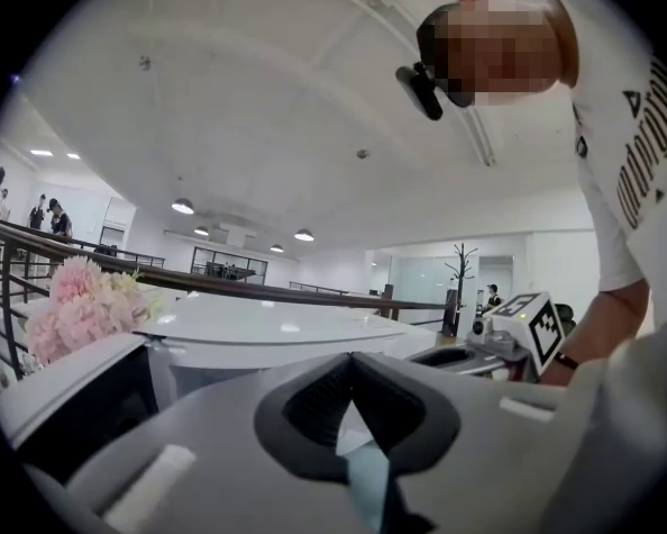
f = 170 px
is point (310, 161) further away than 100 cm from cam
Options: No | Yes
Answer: Yes
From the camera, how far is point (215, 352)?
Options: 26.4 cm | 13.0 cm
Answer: 13.0 cm
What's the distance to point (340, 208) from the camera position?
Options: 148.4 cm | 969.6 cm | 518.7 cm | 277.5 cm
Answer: 518.7 cm
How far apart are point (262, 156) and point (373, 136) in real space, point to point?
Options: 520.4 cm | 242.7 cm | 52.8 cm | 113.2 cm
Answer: 242.7 cm
